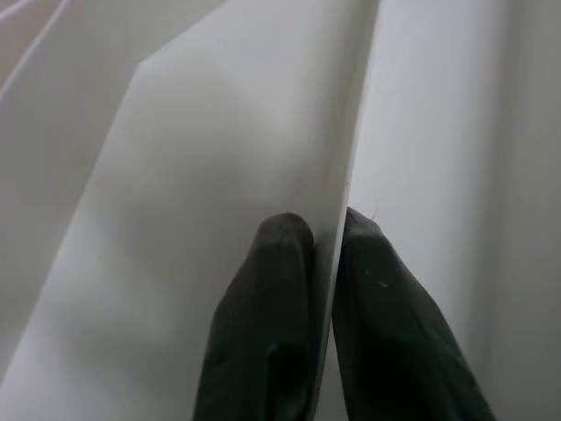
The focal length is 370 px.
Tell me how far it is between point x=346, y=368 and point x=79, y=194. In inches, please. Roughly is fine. About 5 in apart.
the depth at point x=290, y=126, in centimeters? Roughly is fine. The camera is 14 cm from point x=290, y=126.
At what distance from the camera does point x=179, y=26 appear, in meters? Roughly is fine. The camera is 0.17 m from point x=179, y=26.
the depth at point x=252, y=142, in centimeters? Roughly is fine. About 14 cm.
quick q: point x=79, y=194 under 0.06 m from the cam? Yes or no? No
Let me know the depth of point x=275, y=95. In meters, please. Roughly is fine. It's about 0.15 m away.
